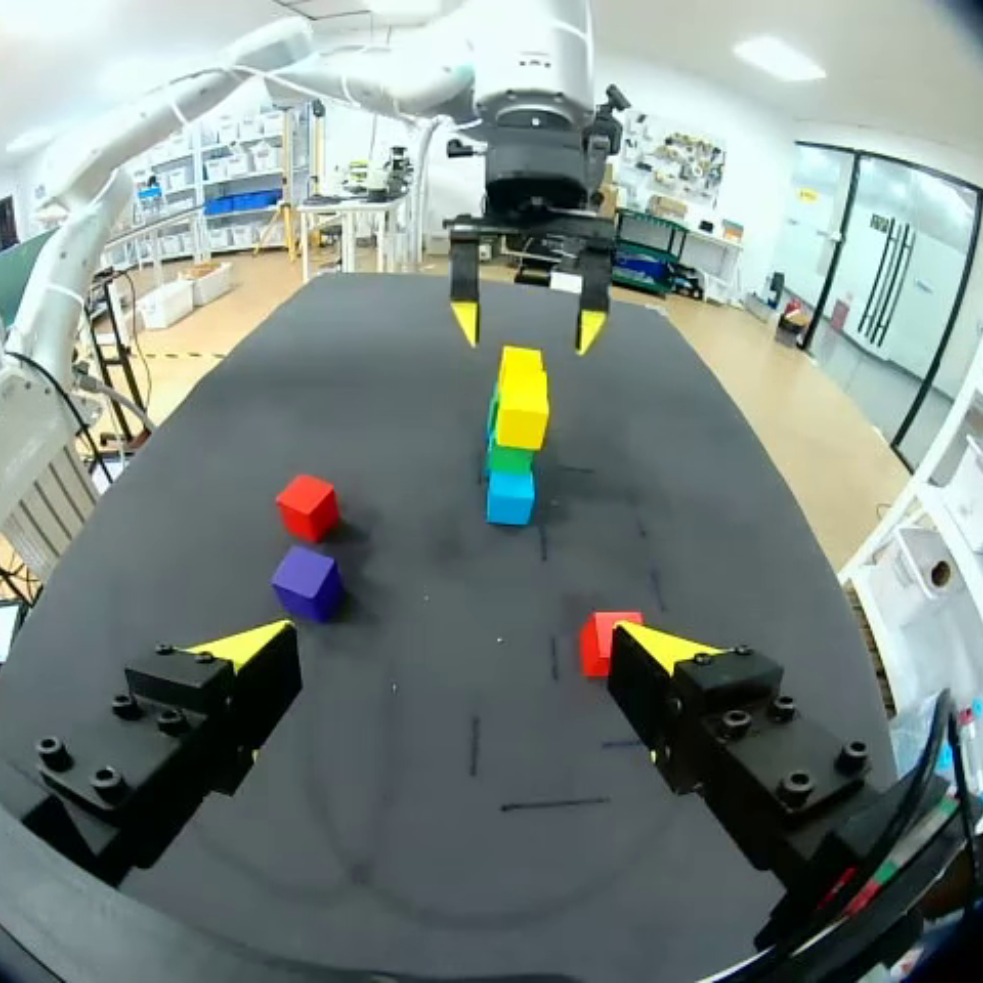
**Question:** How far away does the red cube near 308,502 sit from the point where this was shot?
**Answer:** About 27.3 centimeters

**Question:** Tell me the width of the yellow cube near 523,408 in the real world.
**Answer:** About 3.3 centimeters

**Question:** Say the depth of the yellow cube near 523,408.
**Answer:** About 27.2 centimeters

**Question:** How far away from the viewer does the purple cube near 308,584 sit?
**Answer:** About 22.6 centimeters

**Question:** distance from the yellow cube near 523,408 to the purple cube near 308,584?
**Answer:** About 16.9 centimeters

